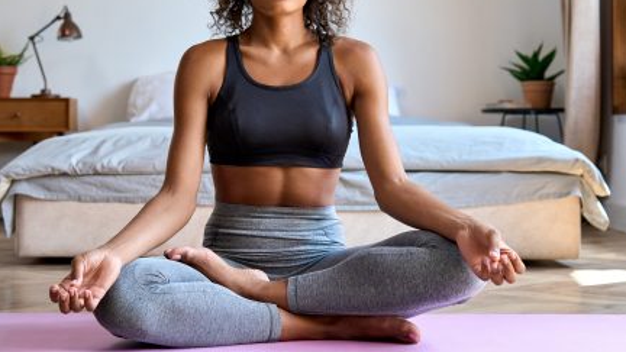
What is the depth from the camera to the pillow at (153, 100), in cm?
572.1
